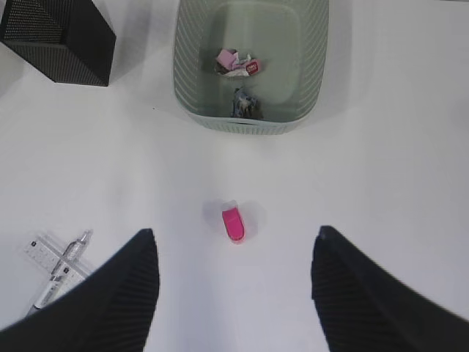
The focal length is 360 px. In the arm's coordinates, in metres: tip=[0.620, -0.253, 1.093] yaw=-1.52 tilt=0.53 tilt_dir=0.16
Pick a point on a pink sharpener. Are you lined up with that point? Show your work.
Pink sharpener: at (231, 216)
Spot straight below the gripper: (244, 208)
Gap right in the picture ≈ -0.012 m
Gap up in the picture ≈ -0.008 m
Picture right, in the arm's axes = (cos(yaw), sin(yaw)) = (cos(-1.52), sin(-1.52)) = (0.051, -0.999)
Picture up, in the arm's axes = (-sin(yaw), cos(yaw)) = (0.999, 0.051)
Move = gap right * picture right + gap up * picture up = -0.012 * (0.051, -0.999) + (-0.008) * (0.999, 0.051) = (-0.009, 0.012) m
Target = tip + move = (0.620, -0.253) + (-0.009, 0.012) = (0.611, -0.241) m
Length of the move = sqrt((-0.009)^2 + 0.012^2) = 0.015 m
Lined up (within 0.02 m)? 0.015 < 0.02, so yes
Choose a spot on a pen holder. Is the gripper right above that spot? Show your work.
Pen holder: at (80, 34)
Spot straight below the gripper: (244, 208)
Gap right in the picture ≈ -0.171 m
Gap up in the picture ≈ 0.185 m
Picture right, in the arm's axes = (cos(yaw), sin(yaw)) = (cos(-1.52), sin(-1.52)) = (0.051, -0.999)
Picture up, in the arm's axes = (-sin(yaw), cos(yaw)) = (0.999, 0.051)
Move = gap right * picture right + gap up * picture up = -0.171 * (0.051, -0.999) + 0.185 * (0.999, 0.051) = (0.176, 0.180) m
Target = tip + move = (0.620, -0.253) + (0.176, 0.180) = (0.796, -0.073) m
Length of the move = sqrt(0.176^2 + 0.180^2) = 0.252 m
Lined up (within 0.02 m)? 0.252 >= 0.02, so no
